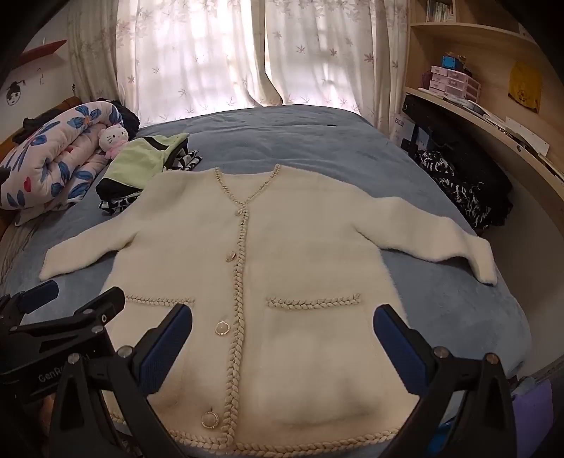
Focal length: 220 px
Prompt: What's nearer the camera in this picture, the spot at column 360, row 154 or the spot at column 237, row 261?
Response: the spot at column 237, row 261

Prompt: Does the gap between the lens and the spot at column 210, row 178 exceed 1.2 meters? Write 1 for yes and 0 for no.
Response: 0

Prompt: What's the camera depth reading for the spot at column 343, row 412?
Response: 0.186 meters

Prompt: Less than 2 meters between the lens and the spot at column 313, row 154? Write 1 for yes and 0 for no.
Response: 1

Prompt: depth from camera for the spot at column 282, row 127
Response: 0.860 meters

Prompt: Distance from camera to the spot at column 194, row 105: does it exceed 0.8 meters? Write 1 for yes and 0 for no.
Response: 1

